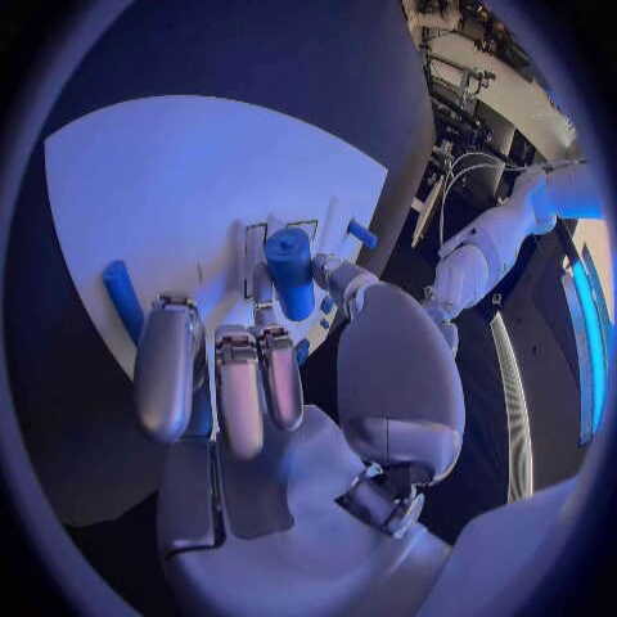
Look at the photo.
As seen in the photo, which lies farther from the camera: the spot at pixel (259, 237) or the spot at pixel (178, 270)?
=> the spot at pixel (259, 237)
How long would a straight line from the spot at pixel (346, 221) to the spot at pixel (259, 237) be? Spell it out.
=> one hundred fifty-six millimetres
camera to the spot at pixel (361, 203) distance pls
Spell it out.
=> two hundred forty-four millimetres
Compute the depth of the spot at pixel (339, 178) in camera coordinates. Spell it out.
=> one hundred seventy-six millimetres
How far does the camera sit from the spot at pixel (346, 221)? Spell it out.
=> two hundred thirty-four millimetres
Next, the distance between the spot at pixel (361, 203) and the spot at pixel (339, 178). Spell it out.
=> eighty-five millimetres
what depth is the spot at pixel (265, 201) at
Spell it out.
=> one hundred twenty-four millimetres
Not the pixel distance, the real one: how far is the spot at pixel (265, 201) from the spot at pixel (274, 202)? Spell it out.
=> ten millimetres
